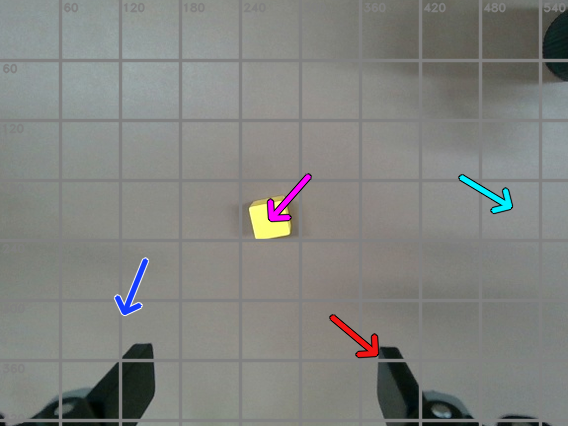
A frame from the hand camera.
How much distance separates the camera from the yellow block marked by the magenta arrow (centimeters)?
52.6 centimeters
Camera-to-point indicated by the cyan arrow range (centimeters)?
56.0 centimeters
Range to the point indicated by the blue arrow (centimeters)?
62.4 centimeters
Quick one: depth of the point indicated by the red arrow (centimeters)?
61.9 centimeters
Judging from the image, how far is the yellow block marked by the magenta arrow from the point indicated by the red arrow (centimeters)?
29.5 centimeters
